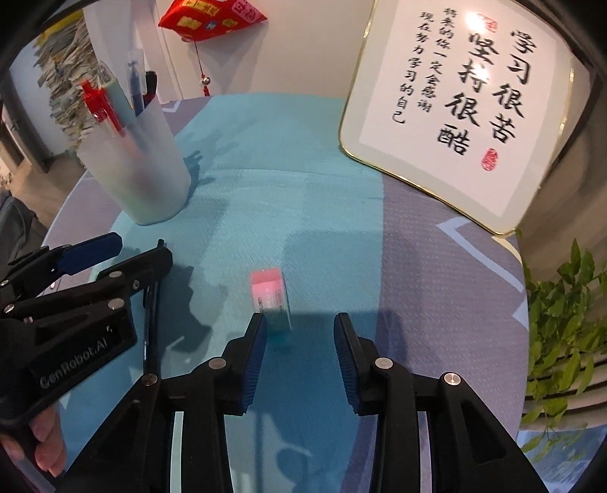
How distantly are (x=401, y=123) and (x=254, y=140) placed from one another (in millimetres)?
147

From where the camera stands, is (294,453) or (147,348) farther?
(147,348)

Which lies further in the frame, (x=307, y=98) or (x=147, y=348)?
(x=307, y=98)

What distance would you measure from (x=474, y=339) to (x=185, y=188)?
0.854 feet

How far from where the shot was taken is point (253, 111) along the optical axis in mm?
253

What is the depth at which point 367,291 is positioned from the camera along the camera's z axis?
14.6cm

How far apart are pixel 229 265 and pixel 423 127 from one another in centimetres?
18.8

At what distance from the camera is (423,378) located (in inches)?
2.86

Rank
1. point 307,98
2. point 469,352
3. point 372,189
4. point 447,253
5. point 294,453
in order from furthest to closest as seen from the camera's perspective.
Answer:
point 307,98
point 372,189
point 447,253
point 469,352
point 294,453

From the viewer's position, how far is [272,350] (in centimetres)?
13.1

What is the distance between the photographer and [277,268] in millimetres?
146

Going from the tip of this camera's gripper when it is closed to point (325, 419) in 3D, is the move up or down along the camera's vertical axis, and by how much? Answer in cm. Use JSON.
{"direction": "down", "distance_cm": 5.6}

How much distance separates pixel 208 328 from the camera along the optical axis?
137 millimetres

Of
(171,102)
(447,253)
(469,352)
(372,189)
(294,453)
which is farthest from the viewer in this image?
(171,102)

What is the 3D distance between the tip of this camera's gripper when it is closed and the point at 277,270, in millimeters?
37

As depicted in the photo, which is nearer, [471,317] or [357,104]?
[471,317]

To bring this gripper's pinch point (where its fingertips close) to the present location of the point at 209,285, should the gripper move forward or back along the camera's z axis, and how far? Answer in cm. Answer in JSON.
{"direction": "forward", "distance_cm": 2.1}

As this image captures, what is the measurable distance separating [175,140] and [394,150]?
0.828 feet

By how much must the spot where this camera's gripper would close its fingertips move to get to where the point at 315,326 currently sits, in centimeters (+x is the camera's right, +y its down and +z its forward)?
(0.7, 0.4, 0.8)

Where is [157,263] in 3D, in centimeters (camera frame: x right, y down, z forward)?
(-8.3, 0.2, 11.7)

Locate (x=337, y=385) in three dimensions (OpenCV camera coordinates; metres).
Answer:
(0.021, 0.073, 0.120)

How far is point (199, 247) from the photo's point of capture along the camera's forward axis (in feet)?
0.537

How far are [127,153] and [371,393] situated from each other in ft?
0.617

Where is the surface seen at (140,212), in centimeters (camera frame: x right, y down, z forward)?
(-13.8, -3.9, 16.2)

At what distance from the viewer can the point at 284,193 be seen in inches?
7.25

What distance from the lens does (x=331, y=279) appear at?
150 millimetres

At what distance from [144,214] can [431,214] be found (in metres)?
0.244
